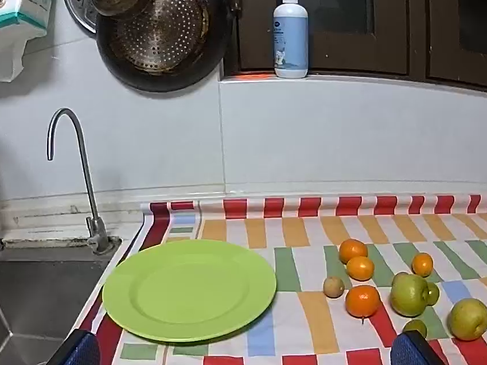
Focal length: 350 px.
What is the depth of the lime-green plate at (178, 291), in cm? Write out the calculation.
Real size ≈ 21.7 cm
Opposite edges: (102, 291), (275, 291)
Size in the image = 275 − 102 = 173 px
Distance = focal length × real size / size in the image = 350 × 21.7 / 173 = 43.9 cm
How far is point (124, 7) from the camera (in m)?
0.420
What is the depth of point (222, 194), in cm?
64.3
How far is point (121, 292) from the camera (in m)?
0.423
